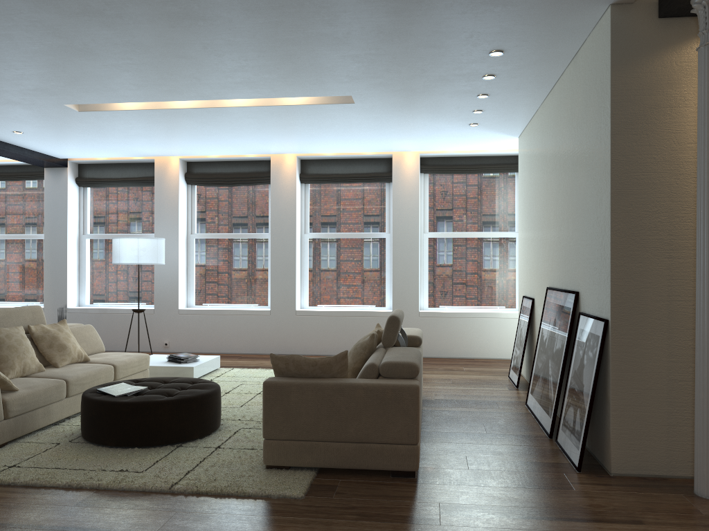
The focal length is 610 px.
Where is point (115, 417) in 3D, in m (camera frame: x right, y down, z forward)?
(-1.70, 1.09, 4.37)

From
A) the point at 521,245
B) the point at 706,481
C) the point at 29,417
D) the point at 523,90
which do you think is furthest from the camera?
the point at 521,245

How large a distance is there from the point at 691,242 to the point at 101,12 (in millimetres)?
4076

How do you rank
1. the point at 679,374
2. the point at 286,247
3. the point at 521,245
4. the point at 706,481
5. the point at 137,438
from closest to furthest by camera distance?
the point at 706,481 < the point at 679,374 < the point at 137,438 < the point at 521,245 < the point at 286,247

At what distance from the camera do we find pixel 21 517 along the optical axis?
3.22m

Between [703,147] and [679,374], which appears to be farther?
[679,374]

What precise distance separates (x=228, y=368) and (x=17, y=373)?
9.92ft

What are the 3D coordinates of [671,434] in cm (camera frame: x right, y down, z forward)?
(199, 106, 385)

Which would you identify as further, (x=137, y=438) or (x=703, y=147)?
(x=137, y=438)

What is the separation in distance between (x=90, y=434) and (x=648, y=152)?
4.29 m

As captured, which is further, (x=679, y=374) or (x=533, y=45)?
(x=533, y=45)

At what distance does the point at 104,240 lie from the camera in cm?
995

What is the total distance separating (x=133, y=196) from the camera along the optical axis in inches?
391

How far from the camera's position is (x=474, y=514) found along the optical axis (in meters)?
3.28

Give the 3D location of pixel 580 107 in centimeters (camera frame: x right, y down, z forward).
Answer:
(172, -120, 467)

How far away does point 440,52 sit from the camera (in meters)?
4.78

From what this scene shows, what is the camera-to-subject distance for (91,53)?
190 inches

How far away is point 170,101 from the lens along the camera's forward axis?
6202 millimetres

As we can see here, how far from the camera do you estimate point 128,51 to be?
4.78 m

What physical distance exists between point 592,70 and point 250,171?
6.23 meters

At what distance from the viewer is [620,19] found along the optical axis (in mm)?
3893

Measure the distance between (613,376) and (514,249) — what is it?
213 inches

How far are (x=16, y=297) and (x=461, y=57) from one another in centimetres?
857
